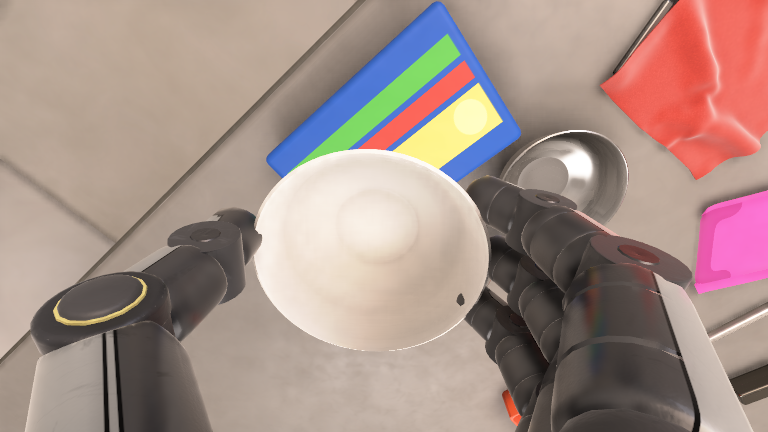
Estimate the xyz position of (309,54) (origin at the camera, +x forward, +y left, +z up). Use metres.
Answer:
(0.380, 0.090, 0.196)

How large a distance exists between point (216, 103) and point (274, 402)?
41.61 inches

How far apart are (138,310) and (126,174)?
62.61 inches

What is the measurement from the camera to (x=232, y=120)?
3.962 ft

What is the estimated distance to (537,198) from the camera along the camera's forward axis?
12.1 cm

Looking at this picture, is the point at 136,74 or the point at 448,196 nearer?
the point at 448,196

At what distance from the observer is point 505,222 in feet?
0.42

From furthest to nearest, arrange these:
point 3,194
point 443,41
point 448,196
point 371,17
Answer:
1. point 3,194
2. point 371,17
3. point 443,41
4. point 448,196

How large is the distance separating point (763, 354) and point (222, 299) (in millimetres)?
883

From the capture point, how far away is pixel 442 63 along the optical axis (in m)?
0.30

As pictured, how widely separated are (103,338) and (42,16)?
163.1 centimetres

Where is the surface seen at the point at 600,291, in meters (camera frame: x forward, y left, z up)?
(0.071, -0.049, -0.017)

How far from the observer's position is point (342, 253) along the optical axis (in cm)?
19.8

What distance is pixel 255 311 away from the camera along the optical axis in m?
0.52

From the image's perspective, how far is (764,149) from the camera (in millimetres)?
400

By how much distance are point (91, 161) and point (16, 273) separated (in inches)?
18.52

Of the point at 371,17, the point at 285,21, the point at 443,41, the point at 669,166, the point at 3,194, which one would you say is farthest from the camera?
the point at 3,194

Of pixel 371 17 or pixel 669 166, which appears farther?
pixel 669 166

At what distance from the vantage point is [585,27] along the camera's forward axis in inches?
13.47

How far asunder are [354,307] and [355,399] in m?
0.52

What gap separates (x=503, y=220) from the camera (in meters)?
0.13

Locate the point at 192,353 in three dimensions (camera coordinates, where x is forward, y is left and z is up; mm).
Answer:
(558, 341, -245)

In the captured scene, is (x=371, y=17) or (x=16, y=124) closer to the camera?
(x=371, y=17)
